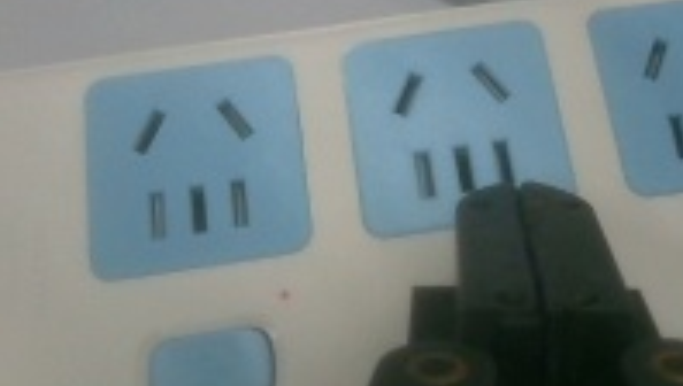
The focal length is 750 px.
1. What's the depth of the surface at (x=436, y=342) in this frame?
The camera is 7.6 cm from the surface at (x=436, y=342).
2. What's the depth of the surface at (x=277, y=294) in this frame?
The camera is 11.4 cm from the surface at (x=277, y=294).
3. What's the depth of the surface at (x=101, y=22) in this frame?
The camera is 16.4 cm from the surface at (x=101, y=22).
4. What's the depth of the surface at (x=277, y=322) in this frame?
The camera is 11.3 cm from the surface at (x=277, y=322).
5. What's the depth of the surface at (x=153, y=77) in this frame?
The camera is 12.7 cm from the surface at (x=153, y=77).
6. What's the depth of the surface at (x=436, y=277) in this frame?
The camera is 11.1 cm from the surface at (x=436, y=277).
